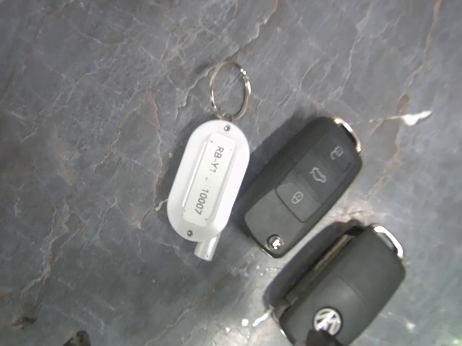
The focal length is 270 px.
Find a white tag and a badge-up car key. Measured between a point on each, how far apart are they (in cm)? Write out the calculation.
White tag: pixel (207, 181), depth ≈ 12.2 cm
Badge-up car key: pixel (346, 289), depth ≈ 12.1 cm
Offset in the image plane ≈ 7.8 cm
Depth offset = 12.2 - 12.1 = 0.1 cm
Total distance = √(offset in the image plane² + depth offset²) = √(7.8² + 0.1²) = 7.8 cm
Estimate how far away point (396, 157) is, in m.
0.139
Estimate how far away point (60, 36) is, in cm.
13.0
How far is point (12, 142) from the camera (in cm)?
13.0
